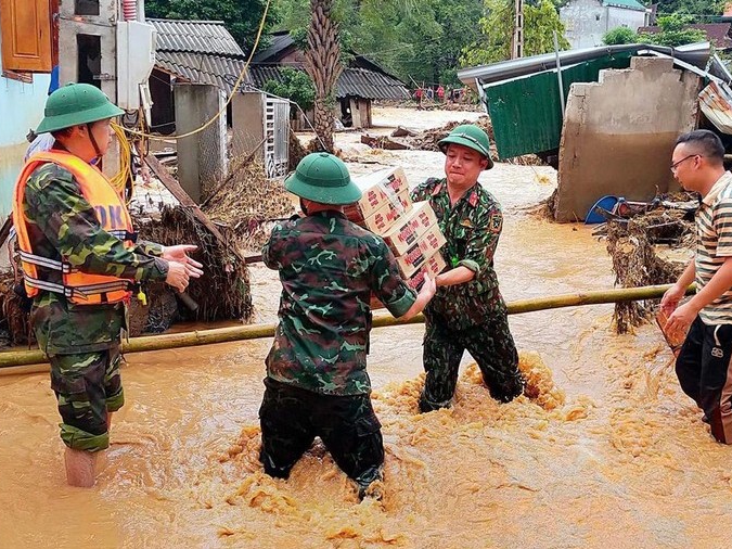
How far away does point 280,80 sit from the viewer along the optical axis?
109 ft

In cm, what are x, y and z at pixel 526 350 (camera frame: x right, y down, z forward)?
(133, 63, 685)

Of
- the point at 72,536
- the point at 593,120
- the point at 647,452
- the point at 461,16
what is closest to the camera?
the point at 72,536

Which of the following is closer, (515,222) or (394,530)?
(394,530)

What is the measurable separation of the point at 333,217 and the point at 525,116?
1062 centimetres

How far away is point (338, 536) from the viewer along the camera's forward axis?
366 cm

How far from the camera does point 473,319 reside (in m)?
4.75

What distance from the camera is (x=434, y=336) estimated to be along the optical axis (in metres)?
4.91

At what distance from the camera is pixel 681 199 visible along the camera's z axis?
12587 millimetres

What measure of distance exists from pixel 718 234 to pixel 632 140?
9.54 metres

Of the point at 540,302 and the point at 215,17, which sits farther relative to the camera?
the point at 215,17

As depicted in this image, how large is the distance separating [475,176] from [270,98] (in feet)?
42.1

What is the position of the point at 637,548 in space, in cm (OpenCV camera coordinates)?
(119, 120, 361)

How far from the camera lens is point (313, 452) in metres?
4.28

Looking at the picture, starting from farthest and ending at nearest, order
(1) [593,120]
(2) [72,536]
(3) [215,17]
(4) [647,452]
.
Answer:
1. (3) [215,17]
2. (1) [593,120]
3. (4) [647,452]
4. (2) [72,536]

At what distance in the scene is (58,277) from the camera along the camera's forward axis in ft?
12.1

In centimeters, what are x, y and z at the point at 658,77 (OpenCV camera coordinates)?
(465, -313, 1305)

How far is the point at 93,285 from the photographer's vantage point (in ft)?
12.2

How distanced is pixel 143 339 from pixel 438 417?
2219 millimetres

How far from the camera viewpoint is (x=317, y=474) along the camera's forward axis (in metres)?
4.09

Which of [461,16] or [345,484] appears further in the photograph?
[461,16]

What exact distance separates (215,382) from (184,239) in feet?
5.48

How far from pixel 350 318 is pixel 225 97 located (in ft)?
38.2
